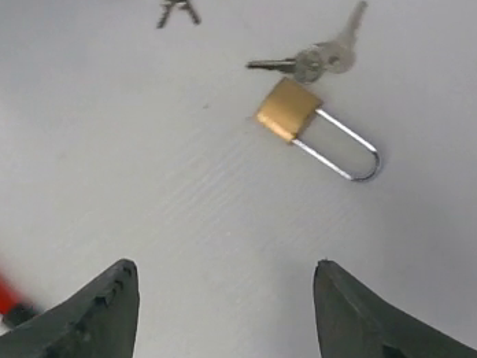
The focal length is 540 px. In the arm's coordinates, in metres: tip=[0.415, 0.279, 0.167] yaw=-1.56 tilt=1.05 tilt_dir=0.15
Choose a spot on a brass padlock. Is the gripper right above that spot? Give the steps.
Brass padlock: at (289, 107)
Where the gripper would land: (292, 279)
Gap right in the picture ≈ 0.002 m
Gap up in the picture ≈ 0.094 m
Picture right, in the arm's axes = (cos(yaw), sin(yaw)) = (cos(-1.56), sin(-1.56)) = (0.011, -1.000)
Picture up, in the arm's axes = (-sin(yaw), cos(yaw)) = (1.000, 0.011)
Move = gap right × picture right + gap up × picture up = 0.002 × (0.011, -1.000) + 0.094 × (1.000, 0.011) = (0.094, -0.001) m
New position = tip + move = (0.415, 0.279) + (0.094, -0.001) = (0.509, 0.278) m
Length of the move = √(0.094² + (-0.001)²) = 0.094 m
Lined up (within 0.02 m)? 0.094 ≥ 0.02, so no
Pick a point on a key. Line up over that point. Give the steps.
Key: at (337, 52)
Where the gripper would land: (292, 279)
Gap right in the picture ≈ 0.028 m
Gap up in the picture ≈ 0.127 m
Picture right, in the arm's axes = (cos(yaw), sin(yaw)) = (cos(-1.56), sin(-1.56)) = (0.011, -1.000)
Picture up, in the arm's axes = (-sin(yaw), cos(yaw)) = (1.000, 0.011)
Move = gap right × picture right + gap up × picture up = 0.028 × (0.011, -1.000) + 0.127 × (1.000, 0.011) = (0.127, -0.027) m
New position = tip + move = (0.415, 0.279) + (0.127, -0.027) = (0.542, 0.252) m
Length of the move = √(0.127² + (-0.027)²) = 0.130 m
Lined up before the move (within 0.02 m)? 0.130 ≥ 0.02, so no
